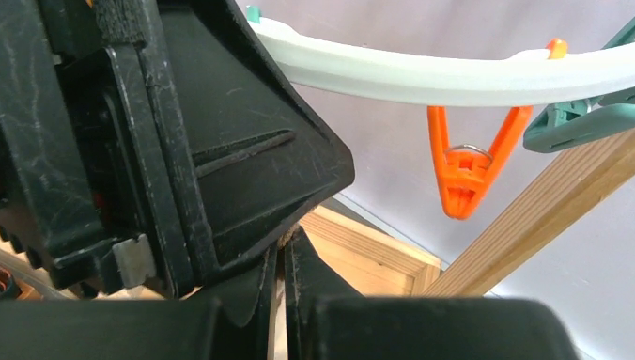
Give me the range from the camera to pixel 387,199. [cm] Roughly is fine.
62 cm.

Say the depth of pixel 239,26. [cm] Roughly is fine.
9 cm.

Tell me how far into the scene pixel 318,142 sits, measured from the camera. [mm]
127 mm.

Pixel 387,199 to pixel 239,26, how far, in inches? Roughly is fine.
22 in.

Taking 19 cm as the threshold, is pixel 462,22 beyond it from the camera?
Yes.

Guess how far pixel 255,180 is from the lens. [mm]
107 mm.

